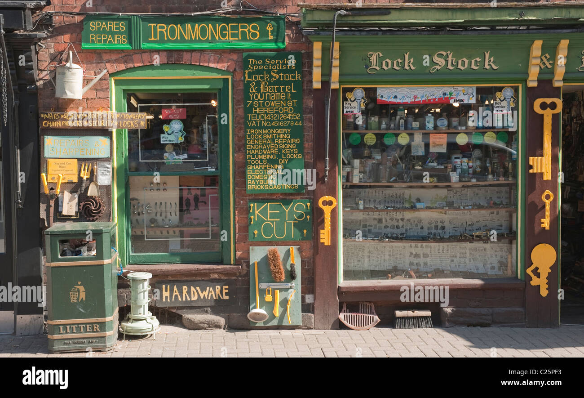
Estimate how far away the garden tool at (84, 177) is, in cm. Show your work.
Edges: (85, 162), (82, 193)
True size across the view ≈ 36.3 cm
Size in the image = √((85 − 82)² + (193 − 162)²) = 31 px
Focal length ≈ 550 px
Depth = focal length × true size ÷ size in the image = 550 × 36.3 ÷ 31 = 644.0 cm
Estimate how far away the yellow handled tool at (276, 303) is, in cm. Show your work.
Edges: (276, 289), (276, 317)
True size across the view ≈ 32.5 cm
Size in the image = 317 − 289 = 28 px
Depth = focal length × true size ÷ size in the image = 550 × 32.5 ÷ 28 = 638.4 cm
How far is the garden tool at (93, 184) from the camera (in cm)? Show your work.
Edges: (94, 164), (94, 197)
True size across the view ≈ 37.9 cm
Size in the image = 197 − 164 = 33 px
Depth = focal length × true size ÷ size in the image = 550 × 37.9 ÷ 33 = 631.7 cm
